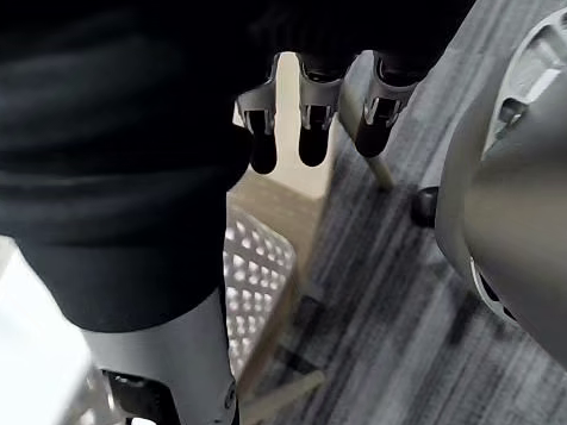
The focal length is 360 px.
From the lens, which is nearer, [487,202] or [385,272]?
[487,202]

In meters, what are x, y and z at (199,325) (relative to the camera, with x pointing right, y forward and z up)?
(-0.015, 0.067, -0.021)

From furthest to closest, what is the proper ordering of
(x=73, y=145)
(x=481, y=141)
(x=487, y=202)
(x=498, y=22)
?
(x=498, y=22)
(x=481, y=141)
(x=487, y=202)
(x=73, y=145)

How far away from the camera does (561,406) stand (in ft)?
1.578

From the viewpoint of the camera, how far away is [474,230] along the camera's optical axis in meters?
0.173

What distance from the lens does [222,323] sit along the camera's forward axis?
7.3 cm

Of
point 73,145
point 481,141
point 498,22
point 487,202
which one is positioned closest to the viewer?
point 73,145

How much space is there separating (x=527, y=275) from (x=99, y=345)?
0.136m

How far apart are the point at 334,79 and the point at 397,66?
33mm

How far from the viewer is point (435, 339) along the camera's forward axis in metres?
0.554

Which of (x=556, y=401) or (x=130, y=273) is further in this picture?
(x=556, y=401)

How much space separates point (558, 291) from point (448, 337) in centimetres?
49.5

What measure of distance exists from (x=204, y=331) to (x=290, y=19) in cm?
5.6

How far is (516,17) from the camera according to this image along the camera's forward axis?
0.568 m

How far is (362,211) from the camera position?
0.629 meters

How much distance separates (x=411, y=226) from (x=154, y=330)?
57.9cm

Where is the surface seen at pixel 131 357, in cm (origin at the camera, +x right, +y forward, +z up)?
(-2.6, 6.4, -2.5)

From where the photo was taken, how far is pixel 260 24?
52mm

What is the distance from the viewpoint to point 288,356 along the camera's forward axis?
643mm

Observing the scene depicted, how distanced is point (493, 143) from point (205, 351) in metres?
0.194

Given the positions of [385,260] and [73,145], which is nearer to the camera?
[73,145]

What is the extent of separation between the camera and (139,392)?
6.7 centimetres

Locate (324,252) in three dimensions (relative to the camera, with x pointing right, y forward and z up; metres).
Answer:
(0.073, 0.645, -0.072)
